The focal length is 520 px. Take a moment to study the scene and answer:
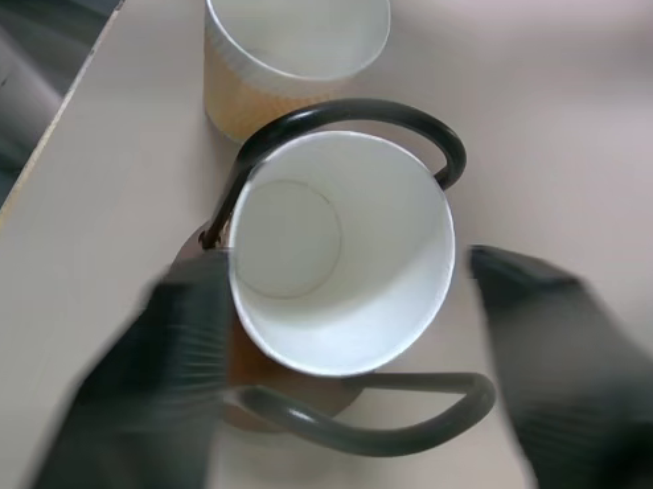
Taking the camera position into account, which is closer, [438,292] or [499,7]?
[438,292]

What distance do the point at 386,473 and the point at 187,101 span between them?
0.647 feet

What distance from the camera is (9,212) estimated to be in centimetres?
21.6

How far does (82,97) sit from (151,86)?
0.032m

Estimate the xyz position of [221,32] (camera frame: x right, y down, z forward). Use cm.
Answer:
(-3.6, -7.3, 17.4)

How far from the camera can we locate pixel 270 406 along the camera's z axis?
0.402ft

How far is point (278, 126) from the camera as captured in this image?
5.15 inches

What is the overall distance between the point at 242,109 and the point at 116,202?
0.072 m

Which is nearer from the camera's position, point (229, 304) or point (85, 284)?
point (229, 304)

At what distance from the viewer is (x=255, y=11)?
0.750ft

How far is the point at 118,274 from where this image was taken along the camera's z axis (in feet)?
0.741

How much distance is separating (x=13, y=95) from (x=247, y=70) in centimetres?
30.3

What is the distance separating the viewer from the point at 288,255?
0.747 ft

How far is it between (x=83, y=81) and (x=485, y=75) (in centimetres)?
22.7

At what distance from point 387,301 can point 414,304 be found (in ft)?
0.050

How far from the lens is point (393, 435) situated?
0.414 feet

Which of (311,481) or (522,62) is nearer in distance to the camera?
(311,481)

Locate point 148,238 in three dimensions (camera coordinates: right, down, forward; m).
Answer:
(-0.081, -0.003, 0.233)

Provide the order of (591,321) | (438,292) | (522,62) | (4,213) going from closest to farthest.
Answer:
1. (591,321)
2. (438,292)
3. (4,213)
4. (522,62)

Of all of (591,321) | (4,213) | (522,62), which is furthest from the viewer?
(522,62)

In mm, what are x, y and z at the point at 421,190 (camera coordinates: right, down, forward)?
(29, -17, 164)

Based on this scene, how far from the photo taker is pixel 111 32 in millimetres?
246

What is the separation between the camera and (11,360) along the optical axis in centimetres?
20.6
